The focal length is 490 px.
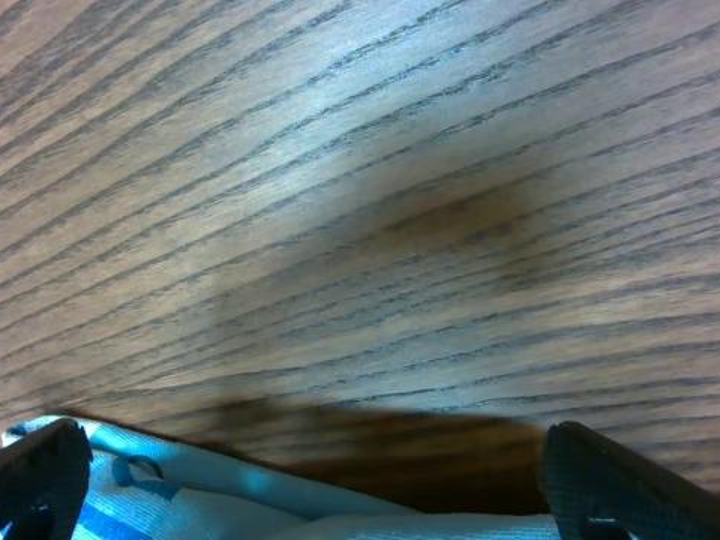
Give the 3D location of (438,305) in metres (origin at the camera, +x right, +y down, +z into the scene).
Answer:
(0.021, 0.010, 0.137)

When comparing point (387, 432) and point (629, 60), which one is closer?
point (629, 60)

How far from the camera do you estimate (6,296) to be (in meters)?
0.152

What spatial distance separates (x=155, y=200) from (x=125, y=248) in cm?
1.9

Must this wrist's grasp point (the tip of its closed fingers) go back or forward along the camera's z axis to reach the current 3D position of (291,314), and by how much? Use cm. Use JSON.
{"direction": "forward", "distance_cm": 4.8}

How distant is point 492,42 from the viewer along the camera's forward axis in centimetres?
12.1

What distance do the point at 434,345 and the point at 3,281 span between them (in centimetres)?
14.0

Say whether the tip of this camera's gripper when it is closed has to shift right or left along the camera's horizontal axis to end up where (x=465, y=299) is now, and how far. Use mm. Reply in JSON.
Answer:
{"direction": "right", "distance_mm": 38}

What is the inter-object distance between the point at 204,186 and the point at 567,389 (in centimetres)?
11.6

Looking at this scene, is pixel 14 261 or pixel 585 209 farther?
pixel 14 261

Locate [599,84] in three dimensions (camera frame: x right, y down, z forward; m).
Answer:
(0.057, -0.044, 0.121)

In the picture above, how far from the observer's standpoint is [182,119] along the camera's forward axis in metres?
0.133

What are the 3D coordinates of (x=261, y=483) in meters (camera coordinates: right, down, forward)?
(-0.031, 0.068, 0.152)

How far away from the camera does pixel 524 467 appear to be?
0.476ft

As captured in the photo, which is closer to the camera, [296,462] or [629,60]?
[629,60]

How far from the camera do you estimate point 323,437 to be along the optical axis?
0.493 ft

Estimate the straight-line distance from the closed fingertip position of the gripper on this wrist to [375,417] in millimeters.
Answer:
55

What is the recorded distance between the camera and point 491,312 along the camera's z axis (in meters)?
0.136

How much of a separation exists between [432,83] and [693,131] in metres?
0.062

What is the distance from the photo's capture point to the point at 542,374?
138mm

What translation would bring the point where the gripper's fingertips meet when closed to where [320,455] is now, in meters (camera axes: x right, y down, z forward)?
(-0.004, 0.023, 0.057)

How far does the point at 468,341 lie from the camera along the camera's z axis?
139mm

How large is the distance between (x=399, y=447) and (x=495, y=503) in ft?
0.107

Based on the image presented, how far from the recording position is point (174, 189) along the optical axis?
0.137 metres

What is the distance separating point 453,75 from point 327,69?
0.032 m
